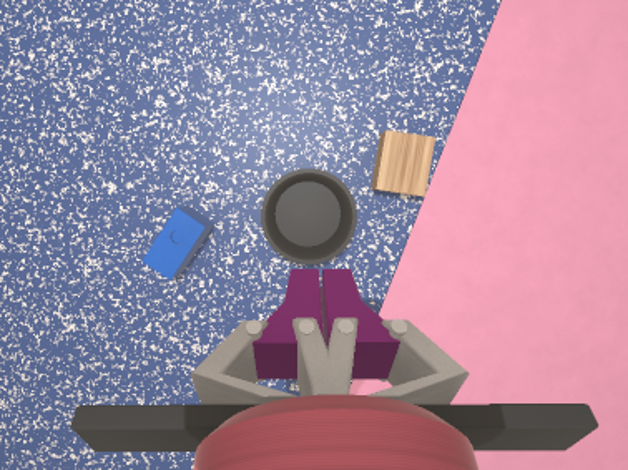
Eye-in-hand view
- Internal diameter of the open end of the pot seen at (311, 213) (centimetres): 9.1
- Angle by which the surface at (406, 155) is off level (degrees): 0
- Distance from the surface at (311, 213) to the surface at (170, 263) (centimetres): 16.4
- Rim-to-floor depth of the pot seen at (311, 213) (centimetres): 4.3
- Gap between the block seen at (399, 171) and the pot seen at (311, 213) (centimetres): 2.8
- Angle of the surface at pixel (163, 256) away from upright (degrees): 90
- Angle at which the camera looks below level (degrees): 83
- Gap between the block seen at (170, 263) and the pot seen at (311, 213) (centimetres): 5.8
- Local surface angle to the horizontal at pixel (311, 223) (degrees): 0
